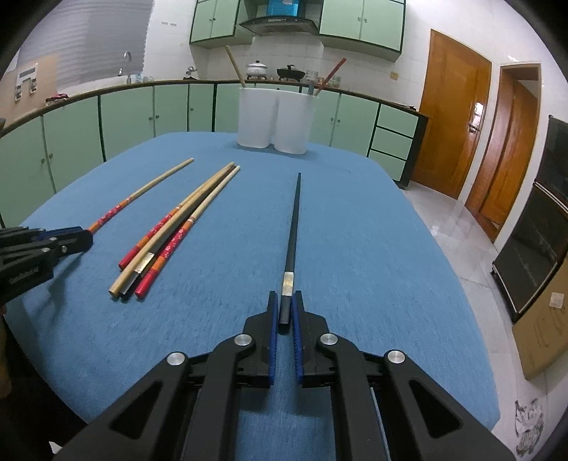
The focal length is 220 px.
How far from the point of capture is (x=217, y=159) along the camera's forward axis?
0.33 meters

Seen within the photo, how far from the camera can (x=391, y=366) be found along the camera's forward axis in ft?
0.20

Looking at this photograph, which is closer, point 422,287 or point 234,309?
point 234,309

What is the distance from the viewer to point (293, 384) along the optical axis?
3.55 inches

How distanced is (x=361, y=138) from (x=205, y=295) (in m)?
2.05

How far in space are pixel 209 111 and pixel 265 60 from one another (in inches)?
38.03

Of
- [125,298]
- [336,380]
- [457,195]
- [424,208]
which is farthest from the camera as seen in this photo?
[457,195]

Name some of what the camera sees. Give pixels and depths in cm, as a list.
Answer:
- black chopstick (293, 227): 19.0 cm
- white holder (280, 120): 36.5 cm

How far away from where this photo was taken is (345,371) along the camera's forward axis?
61mm

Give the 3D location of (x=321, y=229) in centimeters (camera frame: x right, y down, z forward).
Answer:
(3.4, -1.1, 20.1)

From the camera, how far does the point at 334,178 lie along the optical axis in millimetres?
314

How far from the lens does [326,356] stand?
0.07 meters

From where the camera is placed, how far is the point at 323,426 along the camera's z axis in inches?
2.88

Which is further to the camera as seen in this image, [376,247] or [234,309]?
[376,247]

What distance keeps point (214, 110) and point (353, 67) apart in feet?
5.32

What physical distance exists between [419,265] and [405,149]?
1990mm

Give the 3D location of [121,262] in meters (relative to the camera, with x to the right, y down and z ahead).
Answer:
(-0.119, 0.016, 0.126)

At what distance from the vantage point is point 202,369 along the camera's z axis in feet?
0.22
